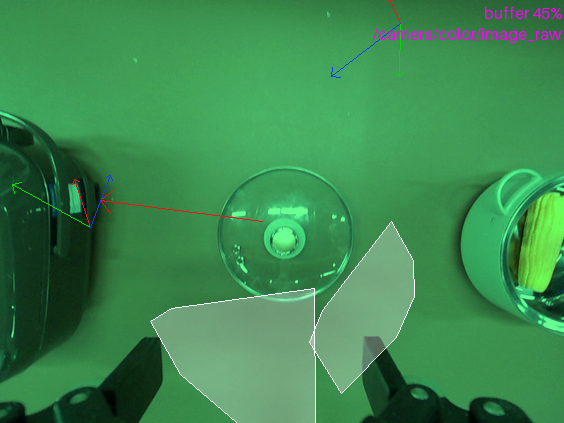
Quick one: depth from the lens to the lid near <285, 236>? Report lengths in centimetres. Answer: Looks like 55.6cm.
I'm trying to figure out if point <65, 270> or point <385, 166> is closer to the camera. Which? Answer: Point <65, 270>, by the look of it.
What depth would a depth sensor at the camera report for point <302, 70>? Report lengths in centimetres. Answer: Estimated at 58.6cm.
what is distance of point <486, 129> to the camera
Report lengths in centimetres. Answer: 58.6cm from the camera.
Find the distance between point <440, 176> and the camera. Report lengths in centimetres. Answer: I'd estimate 59.4cm.
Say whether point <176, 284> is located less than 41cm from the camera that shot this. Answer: nope
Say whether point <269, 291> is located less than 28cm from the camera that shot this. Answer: nope
